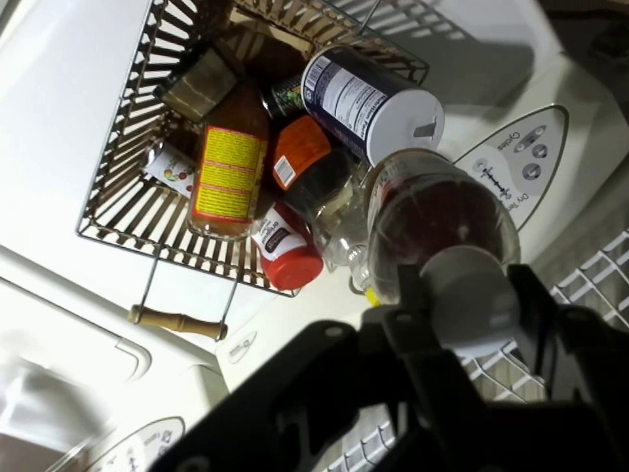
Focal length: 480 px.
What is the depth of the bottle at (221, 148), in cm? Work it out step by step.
Real span ≈ 19.3 cm
Edges: (196, 48), (244, 237)
Span in the image = sqrt((244 - 196)^2 + (237 - 48)^2) = 195 px
Distance = focal length * real span / span in the image = 480 * 19.3 / 195 = 47.5 cm
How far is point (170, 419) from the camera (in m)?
0.728
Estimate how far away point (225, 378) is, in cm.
71.2
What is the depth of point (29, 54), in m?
0.510
